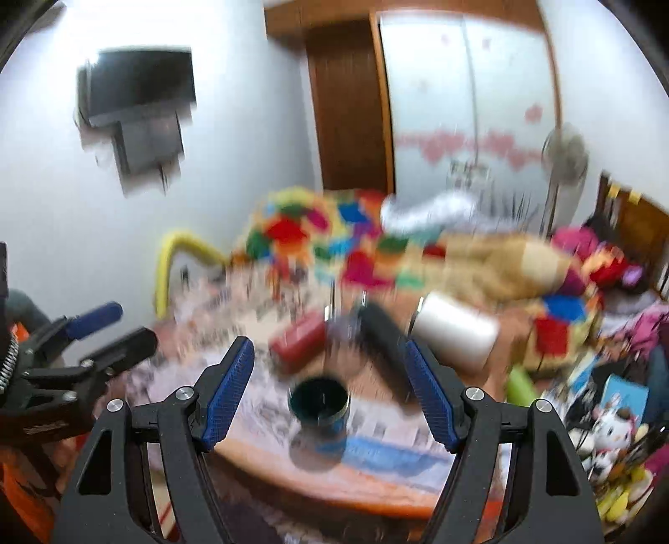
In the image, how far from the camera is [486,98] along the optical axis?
1.329m

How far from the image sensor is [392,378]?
371 millimetres

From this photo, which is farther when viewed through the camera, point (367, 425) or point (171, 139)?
point (171, 139)

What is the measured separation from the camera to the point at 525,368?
0.445 metres

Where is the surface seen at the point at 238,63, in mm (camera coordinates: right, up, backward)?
(-684, 1651, -1403)

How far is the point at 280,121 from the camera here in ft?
6.867

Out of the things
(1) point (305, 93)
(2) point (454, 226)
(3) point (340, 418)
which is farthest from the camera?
(1) point (305, 93)

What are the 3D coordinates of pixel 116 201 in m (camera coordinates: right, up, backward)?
(-1.024, 0.369, -0.913)

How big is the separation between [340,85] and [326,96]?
0.684 ft

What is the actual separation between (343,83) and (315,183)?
4.058 ft

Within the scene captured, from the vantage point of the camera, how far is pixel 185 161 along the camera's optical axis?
1.271 metres

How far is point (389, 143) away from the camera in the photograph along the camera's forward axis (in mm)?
1849

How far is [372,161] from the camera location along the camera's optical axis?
2545 mm

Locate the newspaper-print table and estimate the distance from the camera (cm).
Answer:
[376, 481], 24.2 cm

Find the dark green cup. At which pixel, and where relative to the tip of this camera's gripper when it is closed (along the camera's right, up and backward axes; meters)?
[320, 404], offset (-0.008, -0.132, -0.182)

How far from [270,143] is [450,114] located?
1.530 meters

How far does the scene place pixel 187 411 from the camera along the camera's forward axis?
64mm

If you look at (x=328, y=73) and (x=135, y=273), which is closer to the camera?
(x=135, y=273)

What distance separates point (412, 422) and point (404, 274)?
49.8 cm
